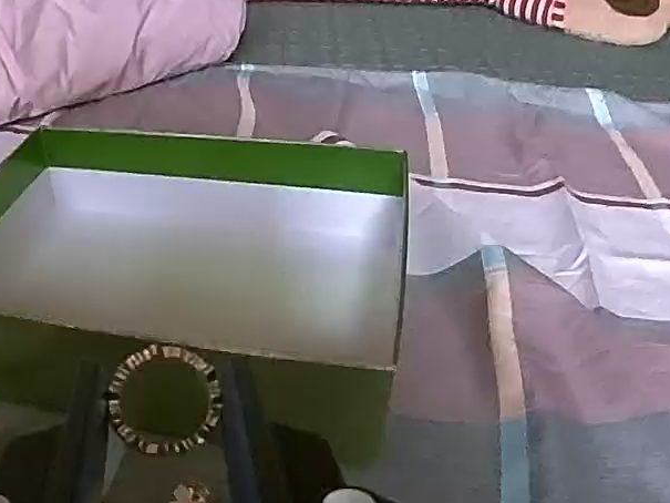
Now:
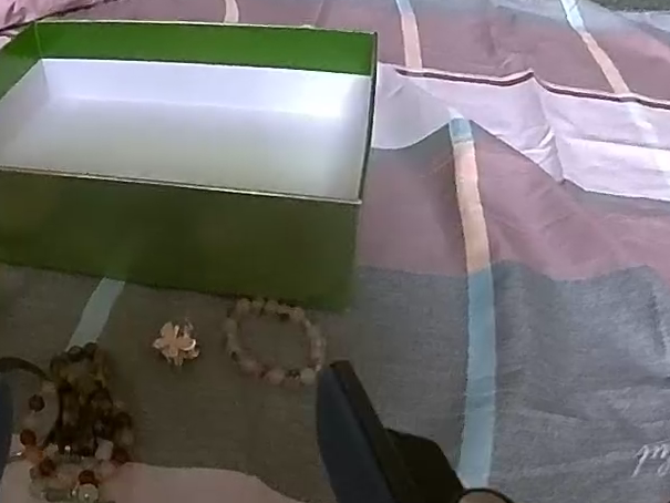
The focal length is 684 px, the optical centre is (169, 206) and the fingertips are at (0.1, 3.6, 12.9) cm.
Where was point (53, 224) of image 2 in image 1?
[58, 354]
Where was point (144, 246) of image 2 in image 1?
[156, 388]
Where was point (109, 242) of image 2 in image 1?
[119, 380]
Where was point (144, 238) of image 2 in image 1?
[156, 380]
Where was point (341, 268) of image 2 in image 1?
[370, 422]
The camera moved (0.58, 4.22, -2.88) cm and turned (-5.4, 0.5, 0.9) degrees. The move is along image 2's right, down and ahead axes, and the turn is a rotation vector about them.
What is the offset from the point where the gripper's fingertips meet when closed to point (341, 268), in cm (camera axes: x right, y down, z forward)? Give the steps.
Match in image 1: (370, 422)
Lens distortion: too large to triangulate
Depth ≈ 33.4 cm
Right of the camera ≈ 8.6 cm
Down from the camera ≈ 3.1 cm
From the fingertips = (right, down, depth) - fingertips = (8.6, 3.1, 33.4) - (0.1, 3.6, 12.9) = (8.5, -0.5, 20.5) cm
Is that point where the fingertips would close? no
